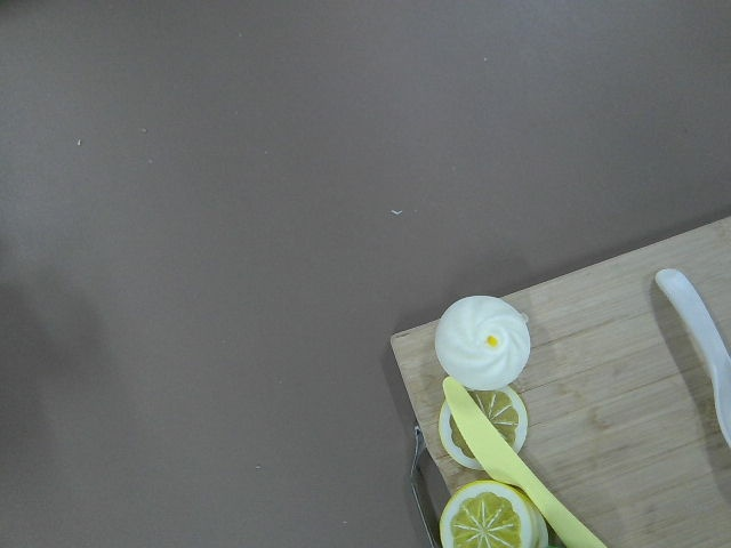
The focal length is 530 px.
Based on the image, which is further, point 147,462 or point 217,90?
point 217,90

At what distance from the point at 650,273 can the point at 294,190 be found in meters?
0.25

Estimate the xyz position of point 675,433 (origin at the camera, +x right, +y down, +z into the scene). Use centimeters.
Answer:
(20.5, 10.4, 35.1)

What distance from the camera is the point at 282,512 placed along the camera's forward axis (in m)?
0.36

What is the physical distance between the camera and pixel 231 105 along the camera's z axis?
38.5cm

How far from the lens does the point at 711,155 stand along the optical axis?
38.6 centimetres

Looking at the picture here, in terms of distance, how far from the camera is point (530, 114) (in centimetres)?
38.7

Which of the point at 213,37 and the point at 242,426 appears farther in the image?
the point at 213,37

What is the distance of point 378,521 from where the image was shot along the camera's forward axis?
35.9 cm

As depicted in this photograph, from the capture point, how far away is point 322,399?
0.37 metres

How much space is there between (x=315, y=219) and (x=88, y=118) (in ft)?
0.59

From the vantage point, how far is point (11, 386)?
365 millimetres

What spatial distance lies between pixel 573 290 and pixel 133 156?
0.32m

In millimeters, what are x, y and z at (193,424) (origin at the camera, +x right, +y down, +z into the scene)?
(-118, 101, 364)

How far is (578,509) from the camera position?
1.134ft

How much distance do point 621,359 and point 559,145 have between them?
156mm

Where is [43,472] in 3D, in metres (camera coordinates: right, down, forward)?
(-0.219, 0.133, 0.360)

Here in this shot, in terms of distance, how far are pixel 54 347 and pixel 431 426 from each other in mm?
264

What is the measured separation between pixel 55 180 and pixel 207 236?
0.383 feet

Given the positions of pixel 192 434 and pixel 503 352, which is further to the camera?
pixel 192 434

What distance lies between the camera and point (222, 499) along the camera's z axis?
1.178ft
